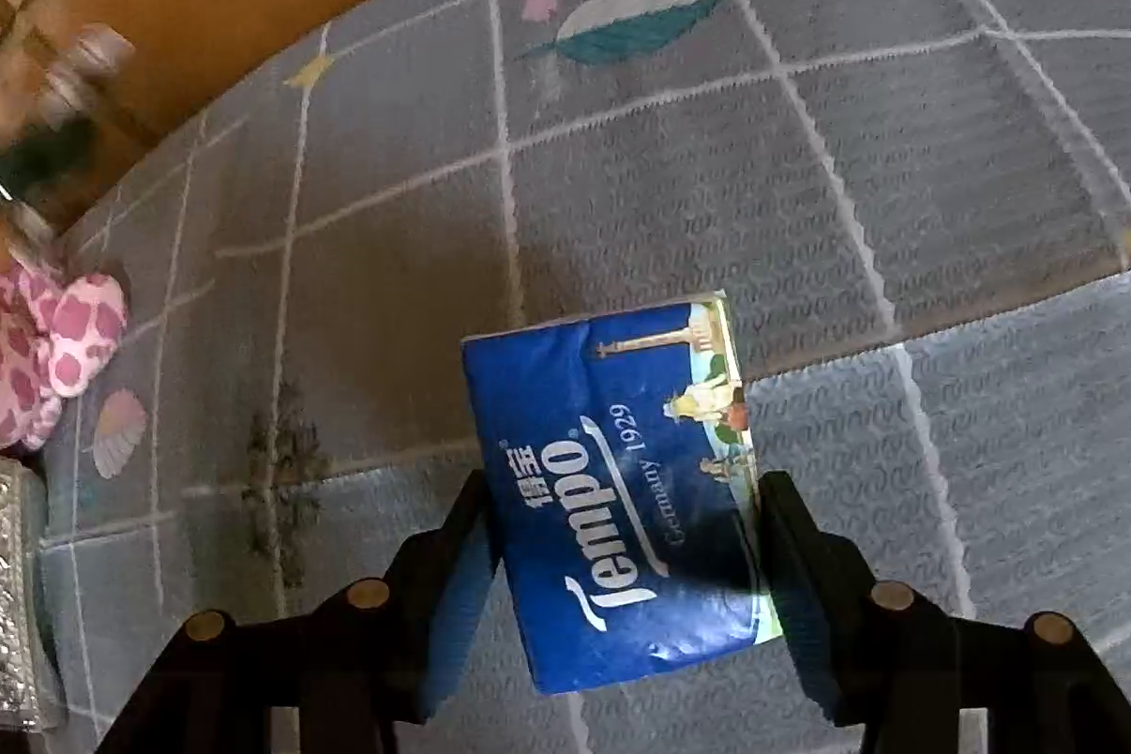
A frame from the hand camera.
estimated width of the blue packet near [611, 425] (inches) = 2
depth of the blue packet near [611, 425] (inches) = 4
